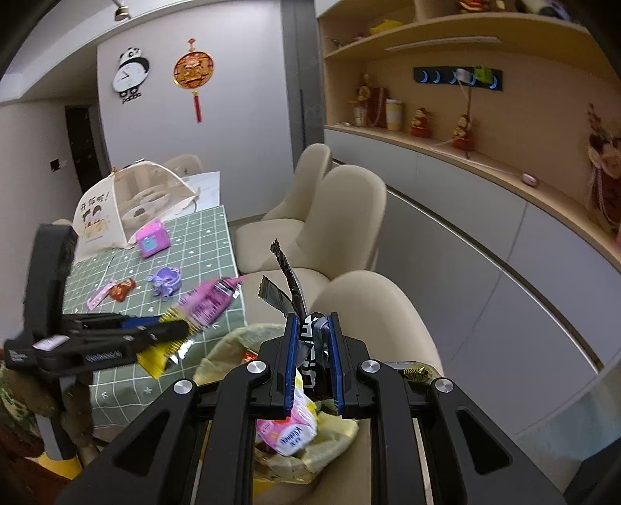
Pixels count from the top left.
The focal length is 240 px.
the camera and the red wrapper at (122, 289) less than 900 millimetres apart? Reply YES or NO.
YES

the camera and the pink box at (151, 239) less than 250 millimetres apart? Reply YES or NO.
NO

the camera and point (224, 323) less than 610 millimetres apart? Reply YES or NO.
YES

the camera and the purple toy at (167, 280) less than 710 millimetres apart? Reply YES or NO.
YES

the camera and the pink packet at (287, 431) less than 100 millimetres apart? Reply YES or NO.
NO

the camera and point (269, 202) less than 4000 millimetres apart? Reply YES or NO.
YES

